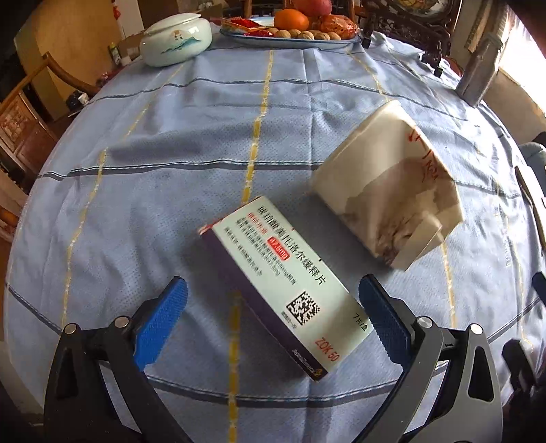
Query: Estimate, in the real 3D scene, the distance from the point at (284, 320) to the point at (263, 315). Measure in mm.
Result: 14
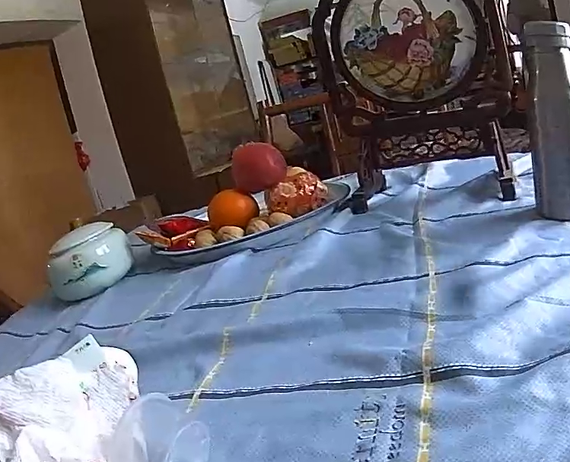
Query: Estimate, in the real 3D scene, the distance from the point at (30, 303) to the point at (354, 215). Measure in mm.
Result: 537
